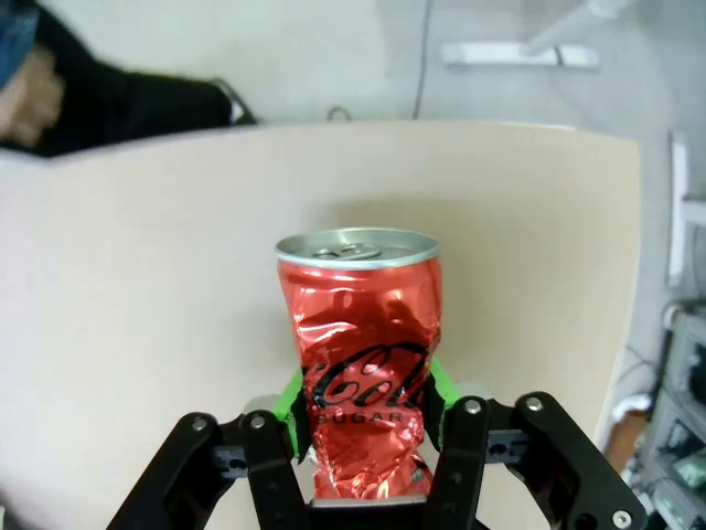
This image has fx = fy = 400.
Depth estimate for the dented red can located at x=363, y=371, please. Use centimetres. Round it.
Around 12 cm.
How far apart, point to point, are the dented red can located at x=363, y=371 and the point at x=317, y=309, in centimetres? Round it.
Around 2 cm.
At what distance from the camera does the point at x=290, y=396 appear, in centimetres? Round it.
Around 13 cm.
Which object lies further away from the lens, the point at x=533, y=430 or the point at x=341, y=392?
The point at x=341, y=392.
